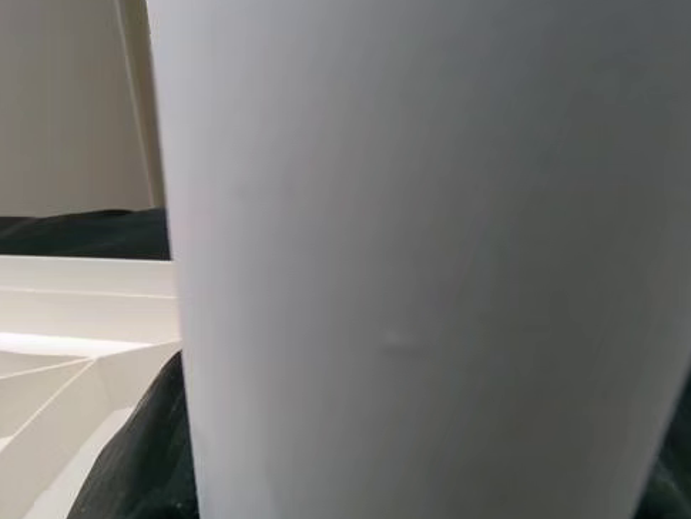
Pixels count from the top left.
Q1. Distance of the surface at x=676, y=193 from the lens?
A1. 4.9 cm.

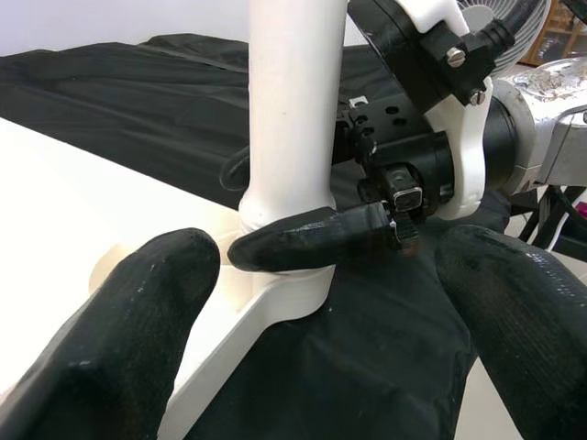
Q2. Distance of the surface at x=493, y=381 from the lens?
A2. 7.5 cm.

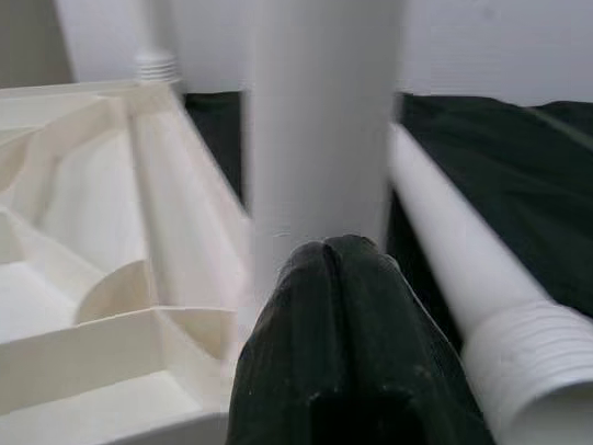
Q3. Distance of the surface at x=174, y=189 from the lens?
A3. 28.2 cm.

